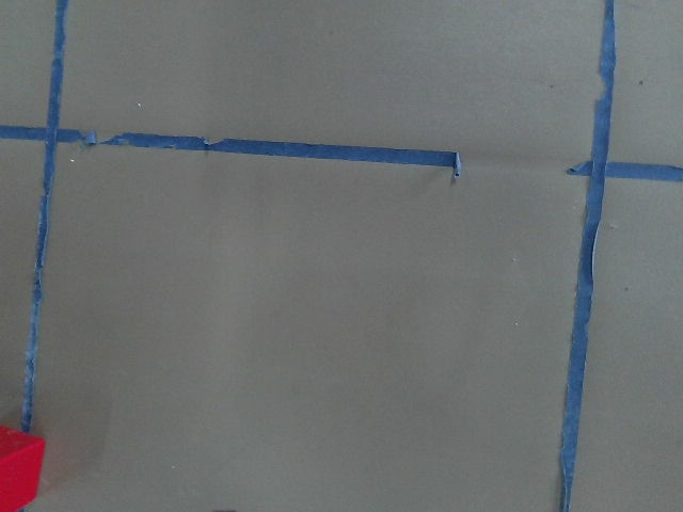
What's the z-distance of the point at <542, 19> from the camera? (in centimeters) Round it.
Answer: The depth is 33 centimeters.
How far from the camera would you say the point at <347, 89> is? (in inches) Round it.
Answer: 14 inches, roughly.
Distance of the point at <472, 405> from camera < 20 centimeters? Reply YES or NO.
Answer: NO
